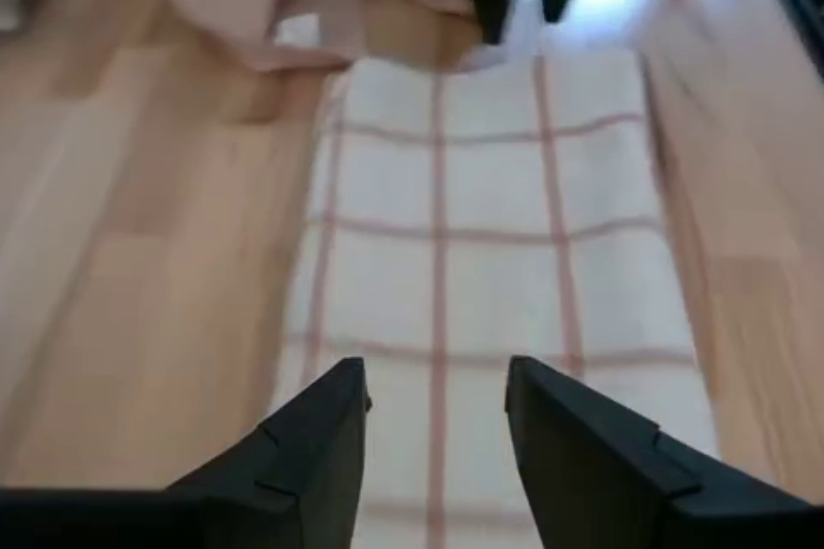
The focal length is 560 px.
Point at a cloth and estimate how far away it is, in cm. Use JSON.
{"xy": [488, 254], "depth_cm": 27.7}
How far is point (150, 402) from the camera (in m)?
0.243
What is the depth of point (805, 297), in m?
0.255
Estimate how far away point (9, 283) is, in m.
0.281
